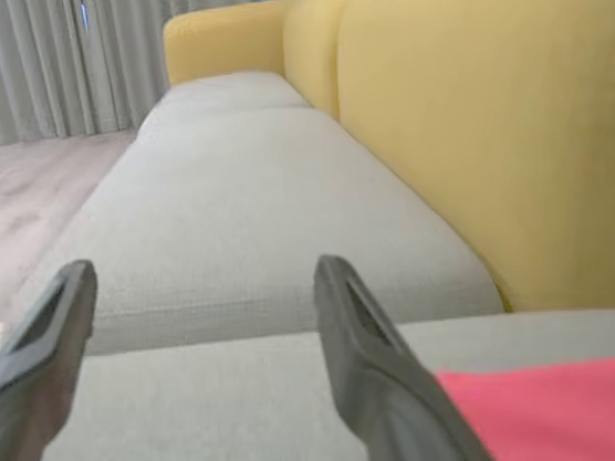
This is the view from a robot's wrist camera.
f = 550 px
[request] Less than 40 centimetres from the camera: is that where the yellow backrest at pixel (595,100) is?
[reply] no
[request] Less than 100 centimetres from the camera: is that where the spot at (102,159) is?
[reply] no
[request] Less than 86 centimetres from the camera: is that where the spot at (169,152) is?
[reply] no
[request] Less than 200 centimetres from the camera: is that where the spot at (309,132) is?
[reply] yes
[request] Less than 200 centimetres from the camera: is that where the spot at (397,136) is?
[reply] yes
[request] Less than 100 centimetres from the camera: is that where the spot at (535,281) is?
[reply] yes
